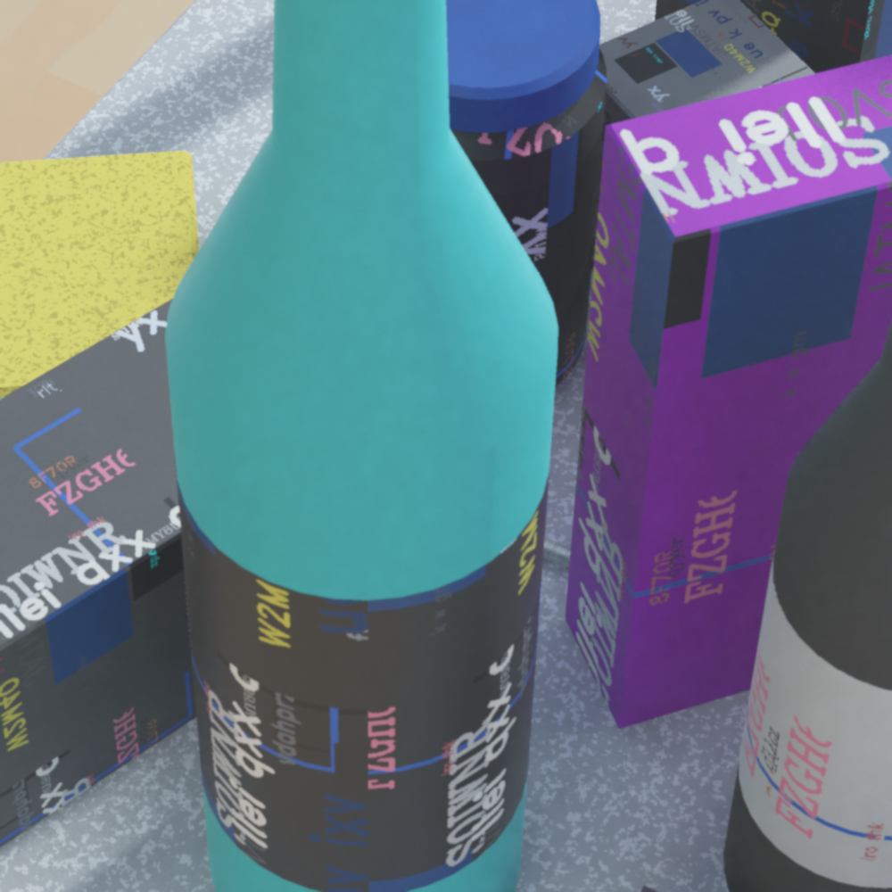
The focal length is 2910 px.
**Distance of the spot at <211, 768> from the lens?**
about 647mm

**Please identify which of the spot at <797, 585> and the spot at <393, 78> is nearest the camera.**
the spot at <393, 78>

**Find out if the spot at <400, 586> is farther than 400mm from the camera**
yes

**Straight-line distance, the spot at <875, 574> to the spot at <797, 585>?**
about 24mm

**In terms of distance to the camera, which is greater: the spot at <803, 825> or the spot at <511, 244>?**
the spot at <803, 825>

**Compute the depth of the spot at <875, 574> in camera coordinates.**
about 577mm

